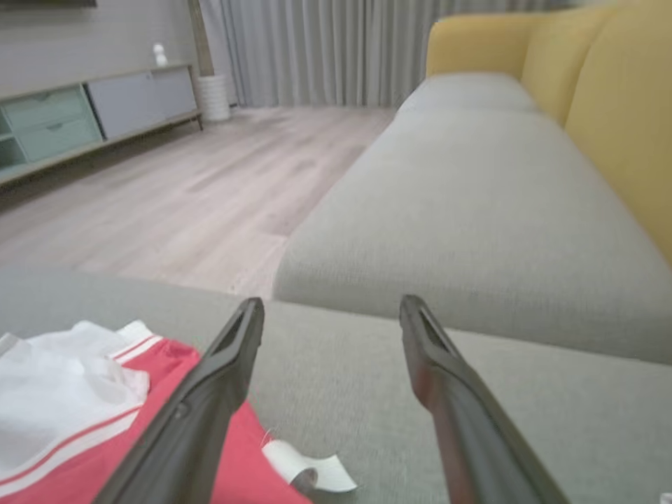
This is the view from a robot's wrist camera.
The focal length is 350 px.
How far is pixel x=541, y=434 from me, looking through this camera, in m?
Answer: I'd estimate 0.230 m.
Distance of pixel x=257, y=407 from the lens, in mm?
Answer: It's 252 mm away.
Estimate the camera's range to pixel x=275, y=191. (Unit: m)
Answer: 1.647 m or so.
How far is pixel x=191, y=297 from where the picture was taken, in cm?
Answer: I'd say 38.9 cm.
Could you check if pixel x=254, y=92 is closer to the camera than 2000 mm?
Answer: No
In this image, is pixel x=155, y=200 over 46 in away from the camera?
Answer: Yes
